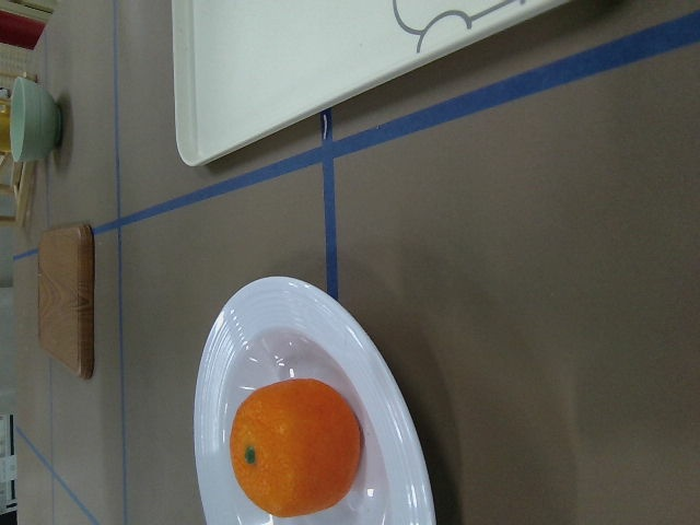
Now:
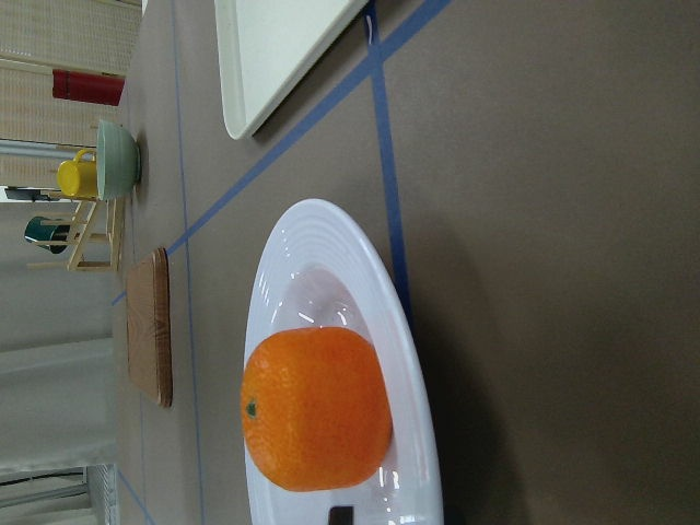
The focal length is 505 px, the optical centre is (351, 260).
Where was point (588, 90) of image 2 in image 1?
[476, 249]
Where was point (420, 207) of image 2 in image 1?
[354, 282]
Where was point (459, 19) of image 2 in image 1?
[397, 156]
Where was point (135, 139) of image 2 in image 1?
[55, 99]
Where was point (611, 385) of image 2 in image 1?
[469, 439]
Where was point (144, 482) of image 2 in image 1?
[52, 443]
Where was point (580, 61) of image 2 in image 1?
[473, 228]
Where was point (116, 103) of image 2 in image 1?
[32, 47]
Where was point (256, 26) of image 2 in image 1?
[215, 65]
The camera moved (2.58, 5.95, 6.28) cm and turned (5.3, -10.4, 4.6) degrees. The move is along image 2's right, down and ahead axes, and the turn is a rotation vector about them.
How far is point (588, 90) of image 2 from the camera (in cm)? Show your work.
Same point in image 1: (476, 249)
Lens distortion: small
Without the rotation = (476, 249) rotated by (-5.3, 10.4, -4.6) degrees = (580, 282)
Shift in y = 282 − 90 = 192 px
Pixels from centre = 282 − 260 = 22 px
Depth = (focal length × move down − pixels from centre × move ahead) ÷ shift = (505 × 5.95 − 22 × 6.28) ÷ 192 = (3004.75 − 138.16) ÷ 192 = 2866.59 ÷ 192 = 14.9 cm
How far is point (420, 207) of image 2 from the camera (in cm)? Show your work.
Same point in image 1: (354, 282)
Lens distortion: small
Without the rotation = (354, 282) rotated by (-5.3, 10.4, -4.6) degrees = (451, 326)
Shift in y = 326 − 207 = 119 px
Pixels from centre = 326 − 260 = 66 px
Depth = (focal length × move down − pixels from centre × move ahead) ÷ shift = (505 × 5.95 − 66 × 6.28) ÷ 119 = (3004.75 − 414.48) ÷ 119 = 2590.27 ÷ 119 = 21.8 cm
